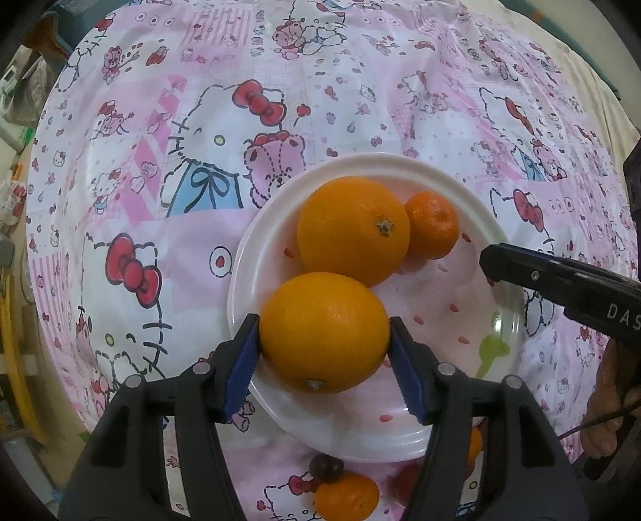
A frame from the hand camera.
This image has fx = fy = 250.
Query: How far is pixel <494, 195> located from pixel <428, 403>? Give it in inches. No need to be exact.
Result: 8
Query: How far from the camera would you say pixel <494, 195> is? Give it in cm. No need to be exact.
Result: 17
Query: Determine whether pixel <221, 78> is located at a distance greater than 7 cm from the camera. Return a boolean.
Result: true
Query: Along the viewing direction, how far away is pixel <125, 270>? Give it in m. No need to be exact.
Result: 0.11
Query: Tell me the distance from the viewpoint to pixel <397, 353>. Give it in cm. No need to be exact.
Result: 9
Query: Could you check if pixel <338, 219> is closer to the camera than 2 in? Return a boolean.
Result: false
